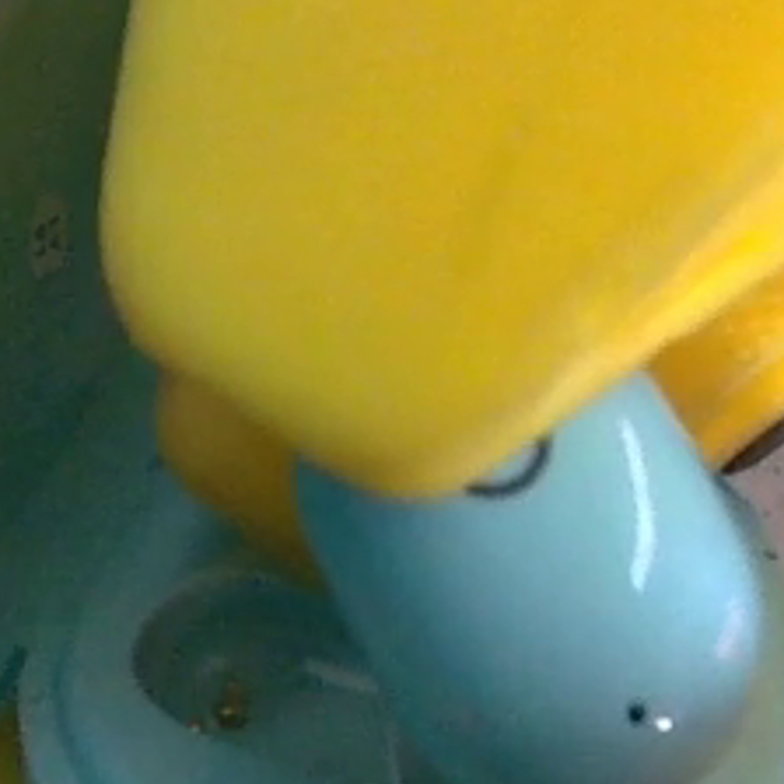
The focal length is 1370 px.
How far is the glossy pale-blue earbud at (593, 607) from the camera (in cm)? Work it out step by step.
Physical size ~ 1.4 cm
Edges: (372, 670), (753, 563)
Size in pixels = sqrt((753 - 372)**2 + (670 - 563)**2) = 396 px
Distance = focal length * physical size / size in pixels = 1370 * 1.4 / 396 = 4.8 cm
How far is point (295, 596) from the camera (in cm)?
6.2
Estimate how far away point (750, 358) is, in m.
0.069
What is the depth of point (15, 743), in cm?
6.6
